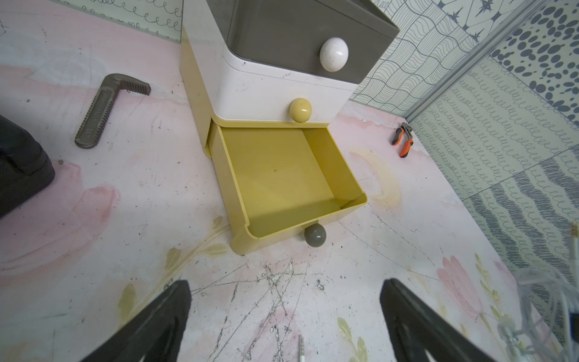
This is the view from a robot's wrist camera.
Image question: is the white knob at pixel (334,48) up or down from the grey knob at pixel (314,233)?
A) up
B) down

A

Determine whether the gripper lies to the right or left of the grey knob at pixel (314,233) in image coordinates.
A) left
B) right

A

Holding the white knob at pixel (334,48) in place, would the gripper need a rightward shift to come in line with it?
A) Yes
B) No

A

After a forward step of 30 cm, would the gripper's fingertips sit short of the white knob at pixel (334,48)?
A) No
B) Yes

A

